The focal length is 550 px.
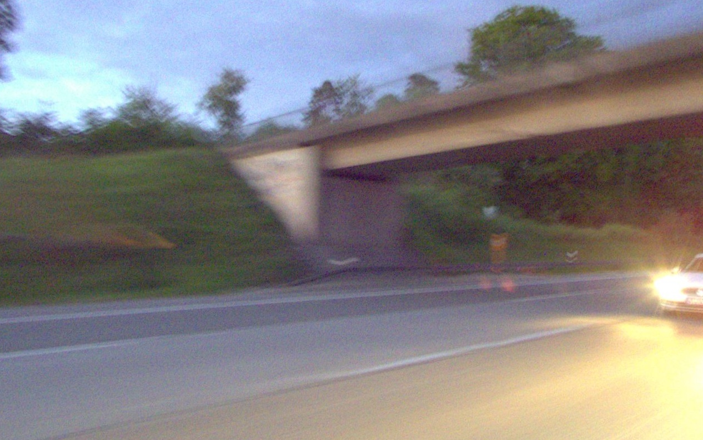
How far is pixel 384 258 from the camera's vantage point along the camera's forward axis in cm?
2552

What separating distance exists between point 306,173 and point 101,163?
34.7ft

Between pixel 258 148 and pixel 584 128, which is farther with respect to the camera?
pixel 258 148

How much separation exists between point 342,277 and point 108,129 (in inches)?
1492

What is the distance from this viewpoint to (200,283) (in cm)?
1737

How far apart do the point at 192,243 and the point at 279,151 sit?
6.39 metres

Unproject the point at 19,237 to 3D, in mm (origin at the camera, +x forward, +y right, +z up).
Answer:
(17120, -10672, -537)

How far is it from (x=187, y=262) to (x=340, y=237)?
7.49 meters

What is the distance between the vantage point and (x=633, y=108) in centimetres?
1568

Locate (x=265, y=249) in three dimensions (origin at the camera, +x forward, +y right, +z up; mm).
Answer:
(21648, -3403, -1117)

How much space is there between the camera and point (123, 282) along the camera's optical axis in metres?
17.6

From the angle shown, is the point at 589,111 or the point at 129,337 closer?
the point at 129,337

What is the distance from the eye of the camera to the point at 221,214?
892 inches

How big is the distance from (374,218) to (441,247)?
6.01 metres

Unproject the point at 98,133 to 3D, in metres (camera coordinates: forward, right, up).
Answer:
(48.03, -22.49, 7.34)

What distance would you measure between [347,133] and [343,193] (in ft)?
11.5

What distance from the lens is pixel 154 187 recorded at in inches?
898

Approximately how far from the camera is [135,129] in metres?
49.2

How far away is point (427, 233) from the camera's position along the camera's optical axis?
31.2 meters

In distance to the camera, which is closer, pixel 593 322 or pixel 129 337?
pixel 129 337

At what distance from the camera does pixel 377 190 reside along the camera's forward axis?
2669 cm

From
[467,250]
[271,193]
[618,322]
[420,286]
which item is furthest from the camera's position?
[467,250]

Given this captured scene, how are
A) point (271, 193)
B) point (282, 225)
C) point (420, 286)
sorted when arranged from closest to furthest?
point (420, 286) → point (282, 225) → point (271, 193)
